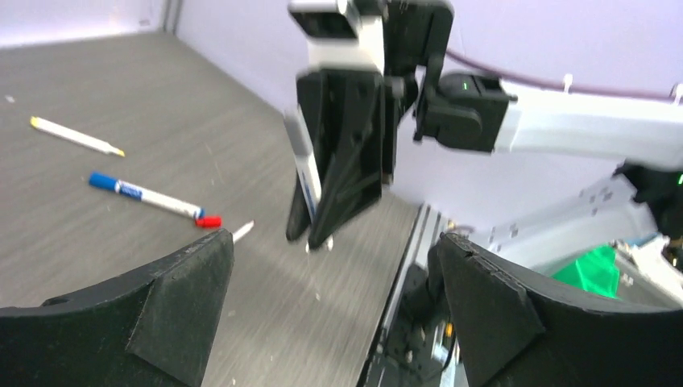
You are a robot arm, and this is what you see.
Q1. distance from camera to the point at column 614, row 210?
A1. 36.4 centimetres.

Q2. Depth estimate for the point at column 246, row 210, please.
A2. 53.7 centimetres.

Q3. Please compute the straight-line distance between the point at column 269, row 319 and the point at column 311, row 133.
A3. 27.7 centimetres.

Q4. Verify: the point at column 269, row 319 has smaller depth from the camera than the point at column 602, row 62.
A4. Yes.

Q5. Kindly provide the distance between the point at column 643, row 285 and the point at column 246, row 210.
A5. 126.4 centimetres.

Q6. Tell me: the point at column 311, row 133 or the point at column 444, row 342, which is nearer the camera?
A6. The point at column 311, row 133.

